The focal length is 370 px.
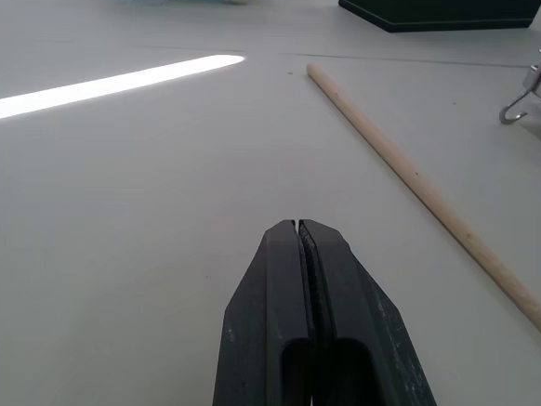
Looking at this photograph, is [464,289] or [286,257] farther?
[464,289]

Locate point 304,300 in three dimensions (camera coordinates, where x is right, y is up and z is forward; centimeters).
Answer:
(0.6, -1.7, 6.5)

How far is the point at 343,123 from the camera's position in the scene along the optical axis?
22.0 centimetres

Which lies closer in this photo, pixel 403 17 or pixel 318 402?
pixel 318 402

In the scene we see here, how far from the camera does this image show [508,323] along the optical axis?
121 mm

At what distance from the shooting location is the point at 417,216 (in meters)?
0.16

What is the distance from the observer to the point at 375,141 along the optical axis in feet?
0.65

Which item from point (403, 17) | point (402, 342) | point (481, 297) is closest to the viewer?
point (402, 342)

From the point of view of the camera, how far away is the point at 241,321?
0.06 m

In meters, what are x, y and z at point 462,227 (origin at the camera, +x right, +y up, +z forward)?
(0.079, -0.010, 0.152)

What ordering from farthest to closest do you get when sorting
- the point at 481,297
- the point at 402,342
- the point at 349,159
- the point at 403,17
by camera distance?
the point at 403,17 > the point at 349,159 > the point at 481,297 > the point at 402,342

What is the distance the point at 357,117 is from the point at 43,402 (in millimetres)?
192

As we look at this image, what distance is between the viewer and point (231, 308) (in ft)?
0.22

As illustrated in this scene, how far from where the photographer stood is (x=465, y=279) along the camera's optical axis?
0.441 feet

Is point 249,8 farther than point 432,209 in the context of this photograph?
Yes

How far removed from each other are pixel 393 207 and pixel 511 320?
0.201 feet

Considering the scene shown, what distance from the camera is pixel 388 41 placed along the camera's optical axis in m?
0.36

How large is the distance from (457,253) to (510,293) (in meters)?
0.02

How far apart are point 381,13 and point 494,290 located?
1.143ft

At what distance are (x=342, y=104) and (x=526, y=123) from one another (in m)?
0.12

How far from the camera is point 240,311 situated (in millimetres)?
65

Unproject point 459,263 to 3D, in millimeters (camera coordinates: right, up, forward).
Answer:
(72, -23, 140)
